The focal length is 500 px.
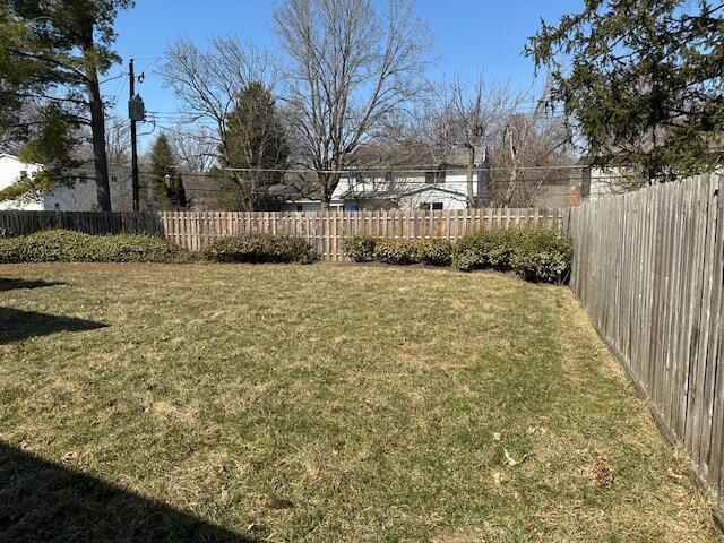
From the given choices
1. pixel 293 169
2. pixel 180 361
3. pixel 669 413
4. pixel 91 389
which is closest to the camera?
pixel 669 413

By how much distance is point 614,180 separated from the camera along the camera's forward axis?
21.8 m

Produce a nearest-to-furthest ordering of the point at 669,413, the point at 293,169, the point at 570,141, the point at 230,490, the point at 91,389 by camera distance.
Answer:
1. the point at 230,490
2. the point at 669,413
3. the point at 91,389
4. the point at 570,141
5. the point at 293,169

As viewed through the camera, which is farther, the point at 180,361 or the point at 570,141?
the point at 570,141

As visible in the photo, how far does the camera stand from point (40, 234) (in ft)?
46.3

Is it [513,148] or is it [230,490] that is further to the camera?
[513,148]

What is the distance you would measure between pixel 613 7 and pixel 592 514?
8.49 metres

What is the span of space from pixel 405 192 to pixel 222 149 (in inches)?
457

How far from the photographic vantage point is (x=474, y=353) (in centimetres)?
507

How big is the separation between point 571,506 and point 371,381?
2007 mm

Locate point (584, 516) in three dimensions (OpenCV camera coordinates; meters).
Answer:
(1.08, 1.19, 2.40)

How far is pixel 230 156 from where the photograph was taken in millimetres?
30266

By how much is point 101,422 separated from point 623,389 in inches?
158

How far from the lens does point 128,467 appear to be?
281 cm

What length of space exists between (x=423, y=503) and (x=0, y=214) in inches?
704

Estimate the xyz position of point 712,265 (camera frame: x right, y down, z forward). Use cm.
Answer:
(178, -3, 252)

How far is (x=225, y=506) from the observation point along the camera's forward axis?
8.12 feet

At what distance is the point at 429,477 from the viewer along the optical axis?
9.00 ft

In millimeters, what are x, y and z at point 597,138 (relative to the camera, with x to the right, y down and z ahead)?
(4047, -2281, 8516)

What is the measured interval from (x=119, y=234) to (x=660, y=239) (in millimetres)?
15483

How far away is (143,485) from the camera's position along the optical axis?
2.64m

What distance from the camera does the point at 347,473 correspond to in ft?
9.12

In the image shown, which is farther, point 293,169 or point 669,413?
point 293,169
